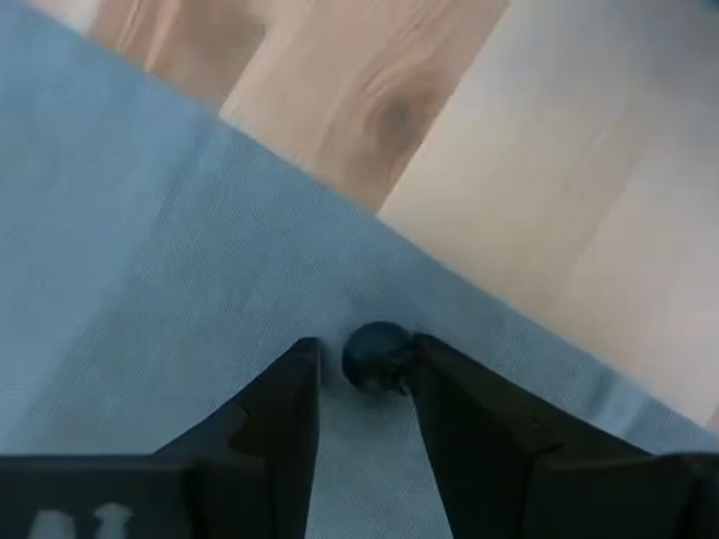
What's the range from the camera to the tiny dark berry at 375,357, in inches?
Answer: Approximately 3.9 inches
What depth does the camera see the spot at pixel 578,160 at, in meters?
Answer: Approximately 0.103 meters
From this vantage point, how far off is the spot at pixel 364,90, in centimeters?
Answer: Approximately 10.3 centimeters
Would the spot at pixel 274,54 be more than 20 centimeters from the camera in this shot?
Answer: No
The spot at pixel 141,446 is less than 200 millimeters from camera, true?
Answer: Yes
